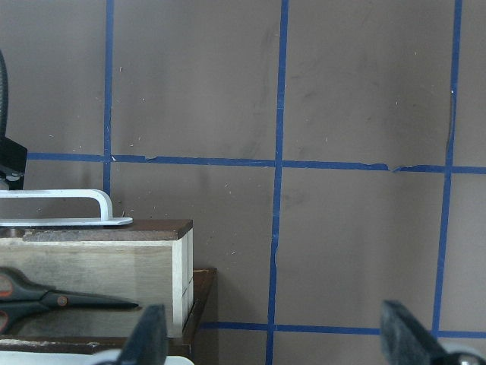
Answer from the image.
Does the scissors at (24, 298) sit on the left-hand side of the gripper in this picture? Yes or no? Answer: Yes
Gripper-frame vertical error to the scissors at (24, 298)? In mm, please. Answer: 72 down
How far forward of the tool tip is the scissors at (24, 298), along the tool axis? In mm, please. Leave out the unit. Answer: 172
